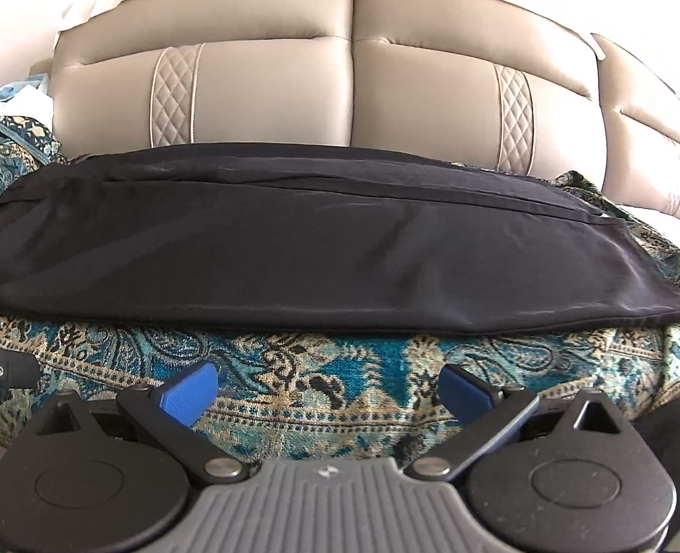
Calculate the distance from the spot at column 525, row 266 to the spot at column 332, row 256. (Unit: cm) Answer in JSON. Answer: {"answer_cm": 16.6}
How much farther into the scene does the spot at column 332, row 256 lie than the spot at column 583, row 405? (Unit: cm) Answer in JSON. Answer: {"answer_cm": 19.5}
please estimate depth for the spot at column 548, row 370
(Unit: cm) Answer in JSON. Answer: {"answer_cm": 20.4}
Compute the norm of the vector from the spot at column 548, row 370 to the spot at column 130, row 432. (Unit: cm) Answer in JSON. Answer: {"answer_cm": 23.4}
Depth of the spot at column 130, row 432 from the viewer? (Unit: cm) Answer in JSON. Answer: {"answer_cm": 7.5}
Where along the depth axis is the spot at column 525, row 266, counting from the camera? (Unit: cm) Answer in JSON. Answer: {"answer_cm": 27.9}
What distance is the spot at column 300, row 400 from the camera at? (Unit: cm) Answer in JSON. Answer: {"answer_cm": 17.9}
